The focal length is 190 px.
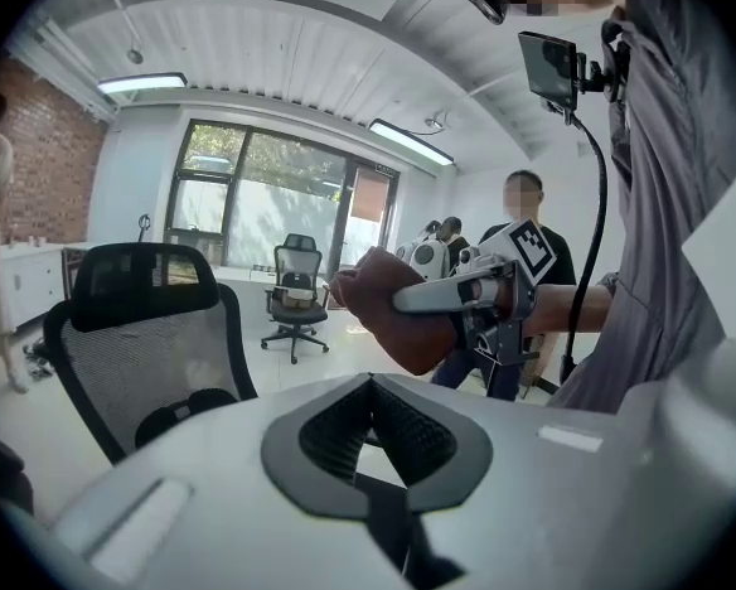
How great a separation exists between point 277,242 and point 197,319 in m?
2.540

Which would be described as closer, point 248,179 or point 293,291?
point 293,291

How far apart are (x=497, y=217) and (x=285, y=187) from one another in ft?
10.524

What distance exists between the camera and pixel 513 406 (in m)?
0.064

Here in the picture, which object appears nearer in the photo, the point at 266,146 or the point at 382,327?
the point at 382,327

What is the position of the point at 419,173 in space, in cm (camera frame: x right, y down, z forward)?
(88.7, -211.0, 286.4)

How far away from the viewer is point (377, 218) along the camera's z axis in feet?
10.379

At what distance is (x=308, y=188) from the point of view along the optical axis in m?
2.589

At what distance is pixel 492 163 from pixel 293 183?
10.182 ft

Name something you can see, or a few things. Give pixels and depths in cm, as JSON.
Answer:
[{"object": "cloth", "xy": [378, 319], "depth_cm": 17.7}]

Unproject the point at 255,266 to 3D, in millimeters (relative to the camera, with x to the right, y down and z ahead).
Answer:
(-1670, -403, 2560)

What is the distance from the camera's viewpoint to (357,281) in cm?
17.2

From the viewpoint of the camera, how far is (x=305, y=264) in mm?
2019

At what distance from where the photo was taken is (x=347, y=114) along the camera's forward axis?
6.378 feet

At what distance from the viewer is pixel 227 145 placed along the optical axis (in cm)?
190.0

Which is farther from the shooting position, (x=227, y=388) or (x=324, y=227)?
(x=324, y=227)

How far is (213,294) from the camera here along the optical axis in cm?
41.4

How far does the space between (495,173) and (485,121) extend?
1.073m
